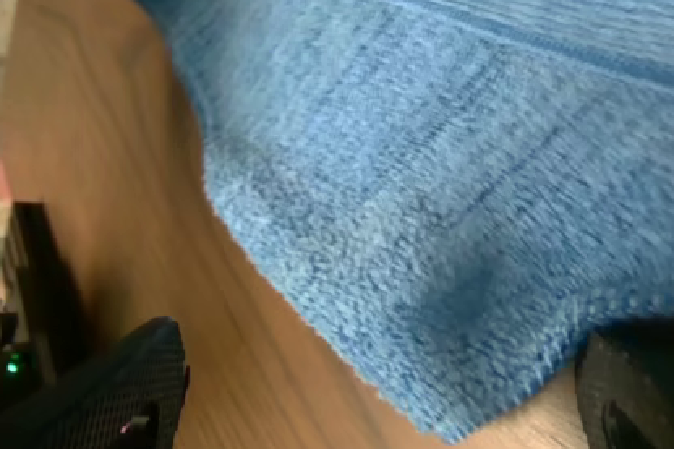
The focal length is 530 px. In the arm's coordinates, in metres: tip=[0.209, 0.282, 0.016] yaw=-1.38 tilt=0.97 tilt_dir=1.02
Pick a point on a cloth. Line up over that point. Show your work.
Cloth: pixel (535, 76)
Going straight down, the gripper lands at: (444, 344)
Gap right in the picture ≈ 0.021 m
Gap up in the picture ≈ 0.052 m
Picture right, in the arm's axes = (cos(yaw), sin(yaw)) = (cos(-1.38), sin(-1.38)) = (0.190, -0.982)
Picture up, in the arm's axes = (-sin(yaw), cos(yaw)) = (0.982, 0.190)
Move = gap right * picture right + gap up * picture up = 0.021 * (0.190, -0.982) + 0.052 * (0.982, 0.190) = (0.055, -0.011) m
Target = tip + move = (0.209, 0.282) + (0.055, -0.011) = (0.264, 0.271) m
Length of the move = sqrt(0.055^2 + (-0.011)^2) = 0.056 m
Already lined up (within 0.02 m)? 0.056 >= 0.02, so no
